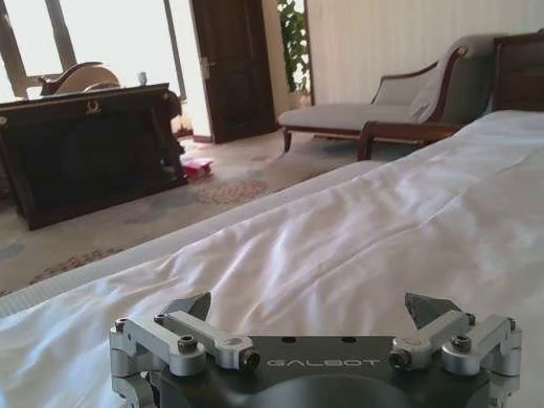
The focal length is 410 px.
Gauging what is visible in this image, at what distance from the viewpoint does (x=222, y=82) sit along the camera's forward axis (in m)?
4.865

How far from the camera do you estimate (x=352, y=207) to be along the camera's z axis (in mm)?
713

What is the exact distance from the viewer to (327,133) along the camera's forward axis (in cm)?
363.2

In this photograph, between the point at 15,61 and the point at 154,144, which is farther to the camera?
the point at 15,61

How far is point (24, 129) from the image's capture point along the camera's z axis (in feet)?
8.747

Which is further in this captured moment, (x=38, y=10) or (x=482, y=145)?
(x=38, y=10)

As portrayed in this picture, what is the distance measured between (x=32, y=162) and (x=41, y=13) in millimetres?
2596

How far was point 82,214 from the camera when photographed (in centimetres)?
292.6

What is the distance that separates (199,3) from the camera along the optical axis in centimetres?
453.4

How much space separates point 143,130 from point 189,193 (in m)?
0.712

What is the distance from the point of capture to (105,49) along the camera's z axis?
4793 millimetres

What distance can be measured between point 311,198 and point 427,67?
3150 millimetres

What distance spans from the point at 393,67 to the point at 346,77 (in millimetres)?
568

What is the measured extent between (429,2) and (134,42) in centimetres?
337.0

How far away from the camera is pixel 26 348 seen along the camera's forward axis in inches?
17.00

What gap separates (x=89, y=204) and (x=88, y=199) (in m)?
0.113

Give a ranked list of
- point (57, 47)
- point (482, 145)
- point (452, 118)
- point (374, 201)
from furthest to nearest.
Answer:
1. point (57, 47)
2. point (452, 118)
3. point (482, 145)
4. point (374, 201)

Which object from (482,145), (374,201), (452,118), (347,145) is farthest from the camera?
(347,145)

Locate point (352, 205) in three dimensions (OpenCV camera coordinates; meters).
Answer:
(0.143, 0.003, 0.727)

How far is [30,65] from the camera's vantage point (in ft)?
14.701

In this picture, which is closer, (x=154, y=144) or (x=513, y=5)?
(x=513, y=5)

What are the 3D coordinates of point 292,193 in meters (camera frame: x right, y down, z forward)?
(0.072, -0.038, 1.415)

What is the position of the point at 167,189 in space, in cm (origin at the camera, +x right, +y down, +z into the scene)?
(-82.9, -11.2, 331.4)
